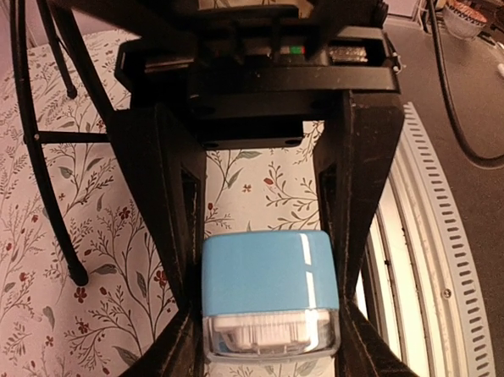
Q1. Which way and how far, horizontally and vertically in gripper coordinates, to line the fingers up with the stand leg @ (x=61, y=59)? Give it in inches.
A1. Shift 11.3 in left and 3.7 in up.

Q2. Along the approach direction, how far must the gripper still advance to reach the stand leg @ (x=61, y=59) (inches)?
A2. 10.9 in more.

